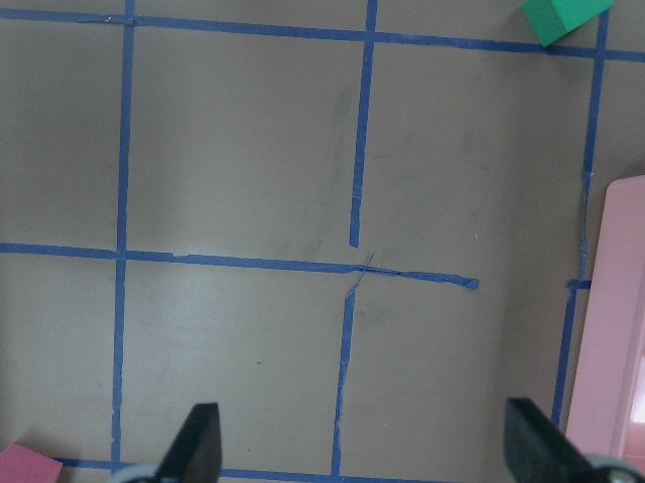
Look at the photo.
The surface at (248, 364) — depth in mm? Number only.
501

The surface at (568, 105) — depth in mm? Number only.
475

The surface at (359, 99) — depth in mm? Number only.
473

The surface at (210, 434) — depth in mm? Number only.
133

